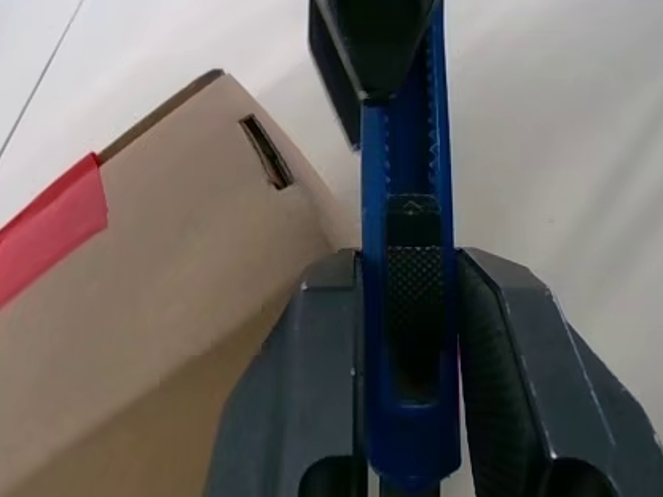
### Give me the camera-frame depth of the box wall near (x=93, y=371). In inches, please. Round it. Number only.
5

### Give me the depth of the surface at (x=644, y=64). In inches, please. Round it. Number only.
8

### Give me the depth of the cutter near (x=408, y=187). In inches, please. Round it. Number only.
4

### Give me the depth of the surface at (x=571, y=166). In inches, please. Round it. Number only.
8

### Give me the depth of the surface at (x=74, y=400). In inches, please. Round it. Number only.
5

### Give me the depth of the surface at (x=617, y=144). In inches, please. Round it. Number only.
7

